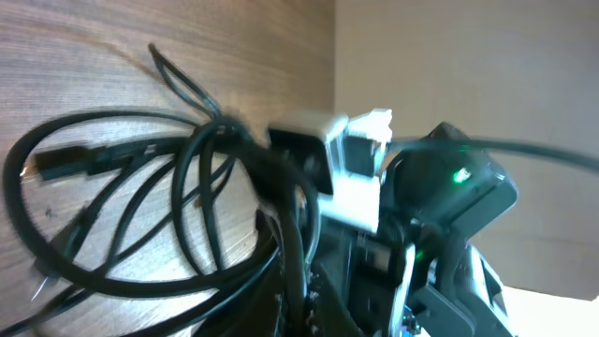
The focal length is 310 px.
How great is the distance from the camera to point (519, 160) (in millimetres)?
704

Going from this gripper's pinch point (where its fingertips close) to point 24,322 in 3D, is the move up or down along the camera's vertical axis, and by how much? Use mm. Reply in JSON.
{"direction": "down", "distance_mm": 73}

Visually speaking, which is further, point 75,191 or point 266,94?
point 266,94

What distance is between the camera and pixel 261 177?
0.13 metres

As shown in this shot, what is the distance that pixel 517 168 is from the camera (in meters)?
0.71

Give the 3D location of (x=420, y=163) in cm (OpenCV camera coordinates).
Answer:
(7.5, -0.4, 18.9)

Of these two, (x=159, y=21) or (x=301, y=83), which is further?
(x=301, y=83)

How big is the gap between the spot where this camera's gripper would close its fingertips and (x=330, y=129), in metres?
0.08

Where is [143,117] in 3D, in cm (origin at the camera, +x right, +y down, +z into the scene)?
(-14.8, -4.9, 28.6)

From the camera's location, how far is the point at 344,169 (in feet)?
0.54

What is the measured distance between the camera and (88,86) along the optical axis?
0.778 ft

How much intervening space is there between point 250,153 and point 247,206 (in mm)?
355

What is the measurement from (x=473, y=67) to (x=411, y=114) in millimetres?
168

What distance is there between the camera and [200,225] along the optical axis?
1.212 feet

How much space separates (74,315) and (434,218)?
0.29 metres

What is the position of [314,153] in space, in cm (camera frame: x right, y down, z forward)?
(0.7, -0.8, 15.8)

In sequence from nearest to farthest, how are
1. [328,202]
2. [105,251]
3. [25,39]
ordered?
[328,202] → [25,39] → [105,251]

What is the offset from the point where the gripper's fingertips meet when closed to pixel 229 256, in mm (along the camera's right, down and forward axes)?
(-100, 90, 339)

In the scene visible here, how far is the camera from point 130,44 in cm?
26.7

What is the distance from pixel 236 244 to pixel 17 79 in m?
0.32

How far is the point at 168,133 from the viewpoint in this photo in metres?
0.32

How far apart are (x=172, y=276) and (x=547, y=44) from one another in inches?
32.40

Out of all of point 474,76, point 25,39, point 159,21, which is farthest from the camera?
point 474,76

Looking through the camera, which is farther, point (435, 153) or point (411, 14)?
point (411, 14)

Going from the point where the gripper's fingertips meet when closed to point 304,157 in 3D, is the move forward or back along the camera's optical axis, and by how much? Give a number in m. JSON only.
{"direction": "forward", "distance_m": 0.069}

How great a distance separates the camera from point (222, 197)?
1.345 feet

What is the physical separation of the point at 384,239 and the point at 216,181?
0.894 ft
